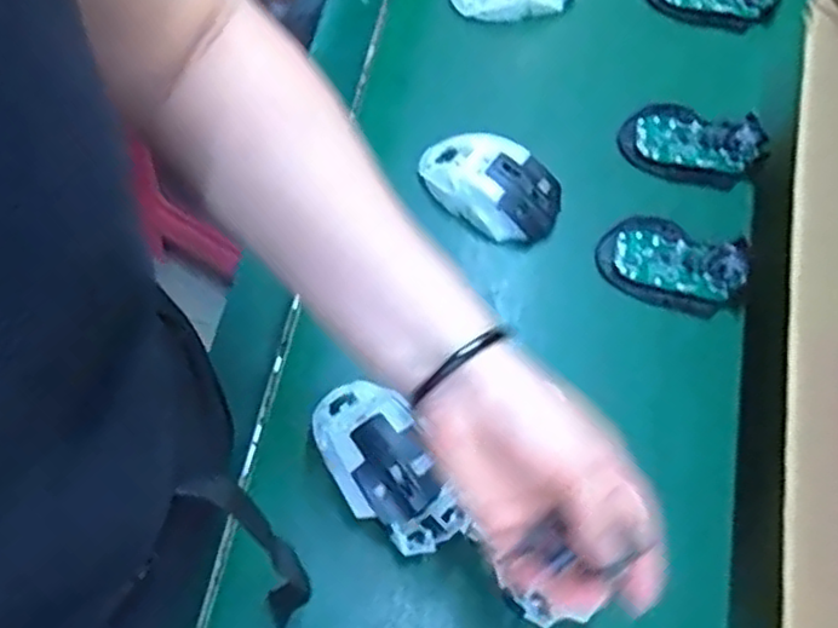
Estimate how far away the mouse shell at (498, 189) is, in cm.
62.3
